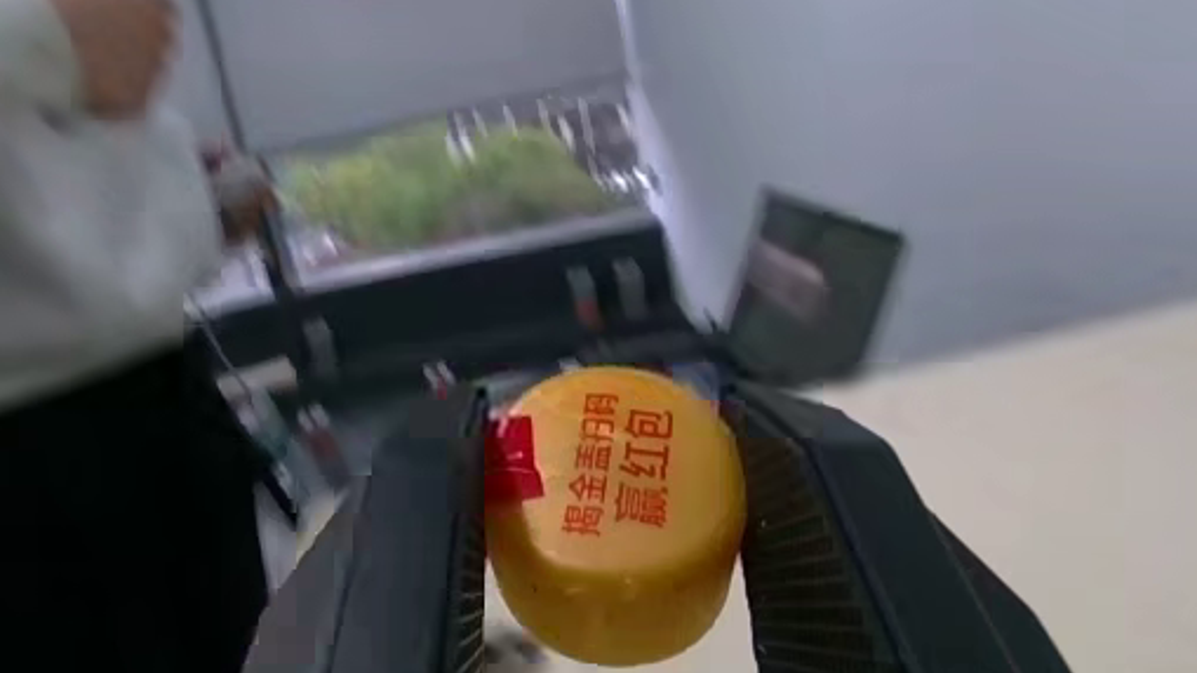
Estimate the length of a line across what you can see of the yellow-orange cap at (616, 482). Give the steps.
Physical size: about 3.0 cm
Edge pixels: (616, 368), (616, 664)
Size in pixels = 664 - 368 = 296 px
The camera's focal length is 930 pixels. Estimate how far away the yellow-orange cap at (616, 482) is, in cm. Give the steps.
Distance from the camera = focal length * physical size / size in pixels = 930 * 3.0 / 296 = 9.4 cm
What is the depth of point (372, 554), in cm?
6.9
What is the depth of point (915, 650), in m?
0.062
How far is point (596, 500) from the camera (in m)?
0.090
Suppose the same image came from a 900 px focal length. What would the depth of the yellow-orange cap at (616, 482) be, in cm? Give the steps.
Distance from the camera = focal length * physical size / size in pixels = 900 * 3.0 / 296 = 9.1 cm
